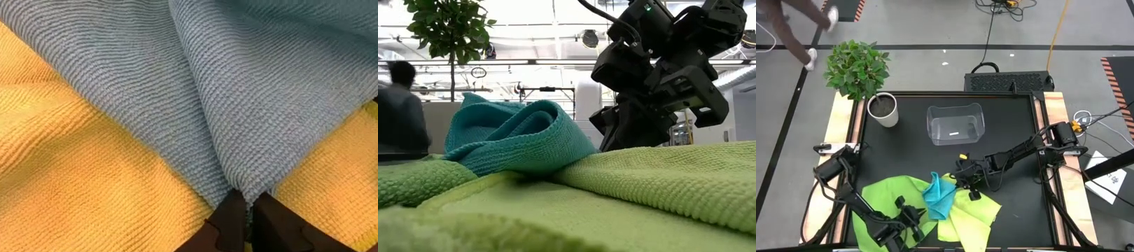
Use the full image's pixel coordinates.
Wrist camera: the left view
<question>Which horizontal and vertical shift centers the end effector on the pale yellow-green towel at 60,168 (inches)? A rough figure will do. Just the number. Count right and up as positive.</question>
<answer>-3, 0</answer>
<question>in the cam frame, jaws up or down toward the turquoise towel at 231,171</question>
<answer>up</answer>
